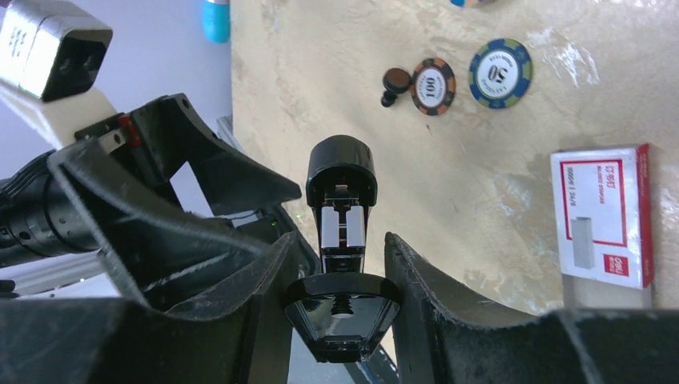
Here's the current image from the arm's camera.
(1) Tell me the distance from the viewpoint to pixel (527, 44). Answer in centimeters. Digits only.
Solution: 19
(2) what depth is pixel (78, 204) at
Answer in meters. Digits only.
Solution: 0.16
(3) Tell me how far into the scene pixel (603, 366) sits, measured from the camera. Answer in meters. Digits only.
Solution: 0.03
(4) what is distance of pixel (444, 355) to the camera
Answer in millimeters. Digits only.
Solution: 67
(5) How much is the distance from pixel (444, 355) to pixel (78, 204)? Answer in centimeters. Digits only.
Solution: 17
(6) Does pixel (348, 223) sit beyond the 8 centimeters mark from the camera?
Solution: yes
